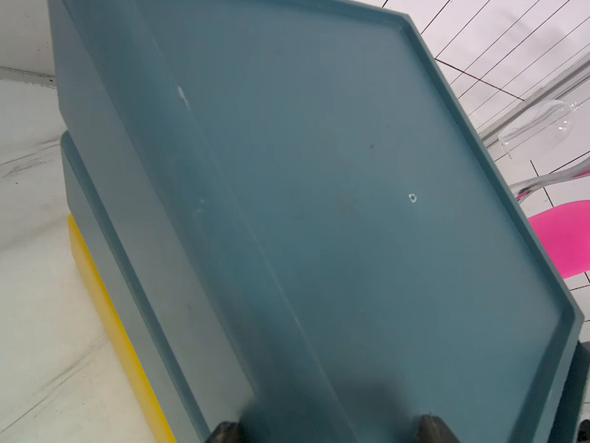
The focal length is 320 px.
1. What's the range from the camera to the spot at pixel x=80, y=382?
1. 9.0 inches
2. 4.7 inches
1. 9.0 inches
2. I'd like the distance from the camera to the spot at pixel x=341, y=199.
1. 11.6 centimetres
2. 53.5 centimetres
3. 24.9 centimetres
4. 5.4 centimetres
1. 11.6 centimetres
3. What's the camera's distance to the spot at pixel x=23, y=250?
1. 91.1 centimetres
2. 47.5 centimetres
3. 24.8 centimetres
3. 24.8 centimetres
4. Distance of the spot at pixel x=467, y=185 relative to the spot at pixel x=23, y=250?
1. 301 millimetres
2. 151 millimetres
1. 301 millimetres
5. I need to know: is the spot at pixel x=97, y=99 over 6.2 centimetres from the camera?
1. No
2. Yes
2. Yes
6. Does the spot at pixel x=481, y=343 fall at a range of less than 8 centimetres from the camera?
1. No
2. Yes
1. No
